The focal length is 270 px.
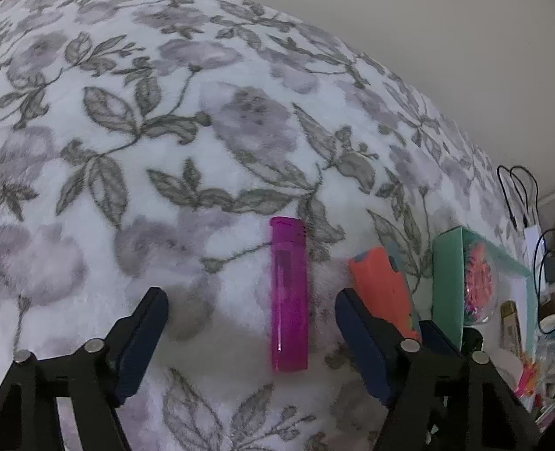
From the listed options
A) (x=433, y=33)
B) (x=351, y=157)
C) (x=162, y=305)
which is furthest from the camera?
(x=433, y=33)

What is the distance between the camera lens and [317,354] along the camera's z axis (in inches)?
5.34

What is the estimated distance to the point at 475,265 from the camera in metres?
0.170

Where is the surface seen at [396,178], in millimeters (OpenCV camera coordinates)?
(101, -39, 208)

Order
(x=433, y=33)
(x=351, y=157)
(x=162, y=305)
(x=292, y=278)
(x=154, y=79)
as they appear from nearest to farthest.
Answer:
(x=162, y=305)
(x=292, y=278)
(x=154, y=79)
(x=351, y=157)
(x=433, y=33)

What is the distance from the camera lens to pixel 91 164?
0.400 ft

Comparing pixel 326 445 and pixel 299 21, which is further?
pixel 299 21

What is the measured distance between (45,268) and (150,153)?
0.288 ft

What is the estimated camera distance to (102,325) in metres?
0.101

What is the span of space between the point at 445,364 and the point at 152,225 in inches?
5.56

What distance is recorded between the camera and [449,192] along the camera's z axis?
0.239 metres

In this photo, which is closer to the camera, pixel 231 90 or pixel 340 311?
pixel 340 311

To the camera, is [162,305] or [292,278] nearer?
[162,305]

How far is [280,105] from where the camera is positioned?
18.6 centimetres

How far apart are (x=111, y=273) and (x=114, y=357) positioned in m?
0.060

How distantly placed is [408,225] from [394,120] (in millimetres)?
116

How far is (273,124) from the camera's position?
0.582 ft

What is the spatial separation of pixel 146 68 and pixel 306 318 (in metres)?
0.199

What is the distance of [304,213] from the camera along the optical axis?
0.531ft

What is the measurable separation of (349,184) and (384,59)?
0.255 m

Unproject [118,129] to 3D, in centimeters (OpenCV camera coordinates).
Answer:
(-9.5, -5.9, 13.5)

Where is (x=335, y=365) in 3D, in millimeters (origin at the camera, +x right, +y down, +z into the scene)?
(35, 80, 137)

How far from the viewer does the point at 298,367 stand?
12.2 centimetres
